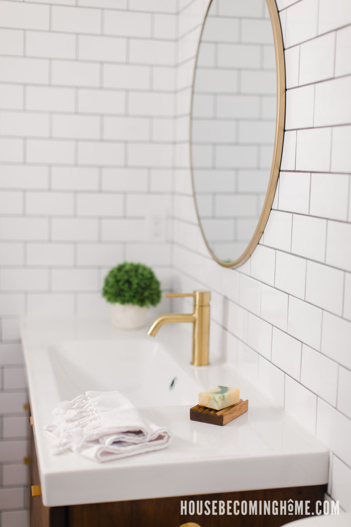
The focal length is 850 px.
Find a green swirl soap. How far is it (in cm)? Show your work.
Pixel: (219, 397)
Edges: (199, 400), (239, 394)
Size in pixels = √((239 - 199)² + (400 - 394)²) = 40 px
Real size ≈ 7.5 cm
Distance = focal length · real size / size in pixels = 850 · 7.5 / 40 = 159.4 cm
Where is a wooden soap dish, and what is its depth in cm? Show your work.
Pixel: (218, 413)
Edges: (190, 417), (247, 409)
Size in pixels = √((247 - 190)² + (417 - 409)²) = 58 px
Real size ≈ 10.4 cm
Distance = focal length · real size / size in pixels = 850 · 10.4 / 58 = 152.4 cm
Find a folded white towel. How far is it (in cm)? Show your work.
Pixel: (104, 427)
Edges: (46, 426), (170, 436)
Size in pixels = √((170 - 46)² + (436 - 426)²) = 124 px
Real size ≈ 20.9 cm
Distance = focal length · real size / size in pixels = 850 · 20.9 / 124 = 143.3 cm
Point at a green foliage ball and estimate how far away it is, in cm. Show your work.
Pixel: (132, 285)
Edges: (104, 281), (160, 290)
Size in pixels = √((160 - 104)² + (290 - 281)²) = 57 px
Real size ≈ 15.0 cm
Distance = focal length · real size / size in pixels = 850 · 15.0 / 57 = 223.7 cm
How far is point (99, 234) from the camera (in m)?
2.354
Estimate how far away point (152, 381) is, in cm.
201.4
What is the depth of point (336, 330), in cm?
139.5
